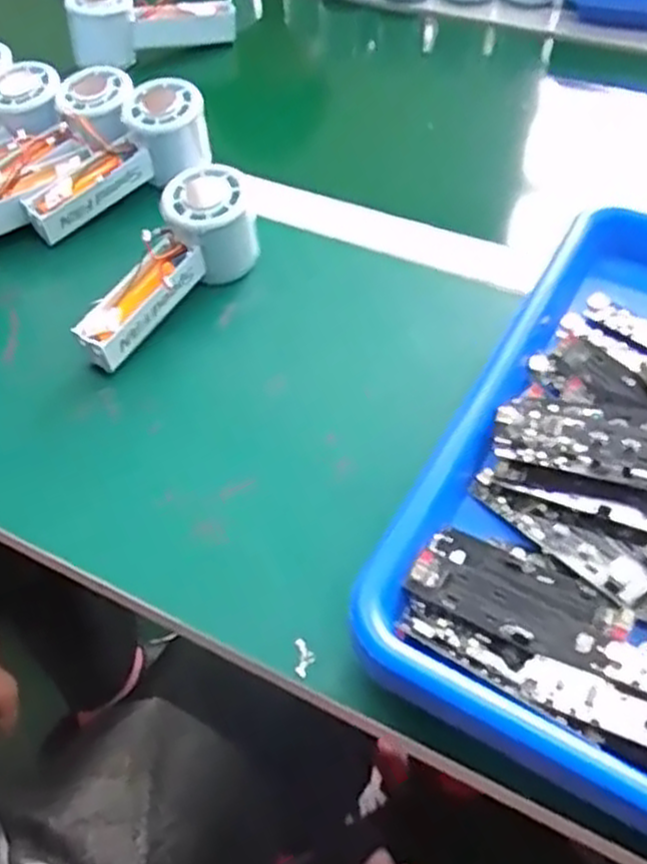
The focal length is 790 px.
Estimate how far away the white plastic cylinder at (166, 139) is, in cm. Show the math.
Edge pixels: (149, 80), (192, 168)
Physical size ≈ 7.2 cm
Size in the image = √((192 − 149)² + (168 − 80)²) = 98 px
Distance from the camera = focal length × physical size / size in the image = 790 × 7.2 / 98 = 58.0 cm
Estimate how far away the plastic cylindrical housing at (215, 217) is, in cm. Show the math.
Edge pixels: (192, 168), (231, 283)
Physical size ≈ 8.1 cm
Size in the image = √((231 − 192)² + (283 − 168)²) = 121 px
Distance from the camera = focal length × physical size / size in the image = 790 × 8.1 / 121 = 52.9 cm
